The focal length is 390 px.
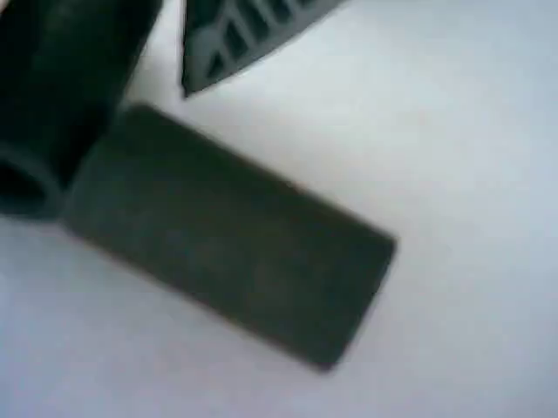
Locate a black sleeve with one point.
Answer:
[227,252]

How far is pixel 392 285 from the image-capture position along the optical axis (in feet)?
0.507

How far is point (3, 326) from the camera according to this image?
162 millimetres
